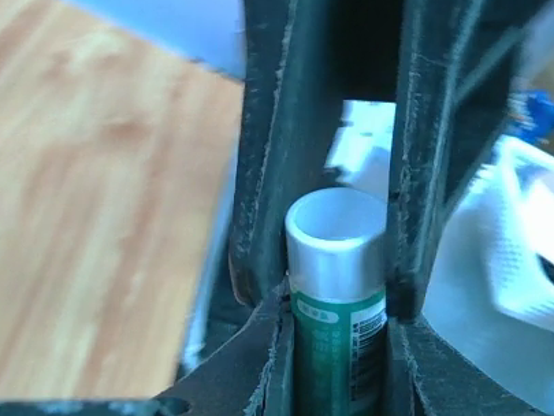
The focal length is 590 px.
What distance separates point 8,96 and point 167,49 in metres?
0.213

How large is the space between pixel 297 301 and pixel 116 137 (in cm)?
56.1

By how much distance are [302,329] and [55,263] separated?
0.454 m

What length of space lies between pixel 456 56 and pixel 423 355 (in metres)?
0.050

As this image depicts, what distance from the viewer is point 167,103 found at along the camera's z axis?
69.8 centimetres

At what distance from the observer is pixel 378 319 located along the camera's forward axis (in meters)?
0.103

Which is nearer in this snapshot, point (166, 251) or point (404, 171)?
point (404, 171)

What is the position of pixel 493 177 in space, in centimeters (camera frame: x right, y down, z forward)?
(30.4, -4.3, 80.3)

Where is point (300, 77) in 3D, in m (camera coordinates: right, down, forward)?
(0.004, -0.023, 0.106)

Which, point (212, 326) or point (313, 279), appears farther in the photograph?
point (212, 326)

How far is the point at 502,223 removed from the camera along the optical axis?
2.477 feet

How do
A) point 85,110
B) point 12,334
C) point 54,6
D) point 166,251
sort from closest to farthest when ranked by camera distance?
point 12,334, point 166,251, point 85,110, point 54,6

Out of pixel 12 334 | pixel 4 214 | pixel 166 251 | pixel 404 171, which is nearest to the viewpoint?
pixel 404 171

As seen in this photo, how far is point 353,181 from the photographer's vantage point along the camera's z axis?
514 mm

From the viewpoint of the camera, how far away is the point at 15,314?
0.479 m

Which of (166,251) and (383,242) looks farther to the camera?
(166,251)

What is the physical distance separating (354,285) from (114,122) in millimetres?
582

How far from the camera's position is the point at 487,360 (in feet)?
2.195

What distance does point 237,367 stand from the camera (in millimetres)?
88

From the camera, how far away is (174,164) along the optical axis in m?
0.645

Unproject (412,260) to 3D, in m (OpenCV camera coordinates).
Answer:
(0.022, 0.009, 0.094)

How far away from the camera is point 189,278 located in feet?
1.858
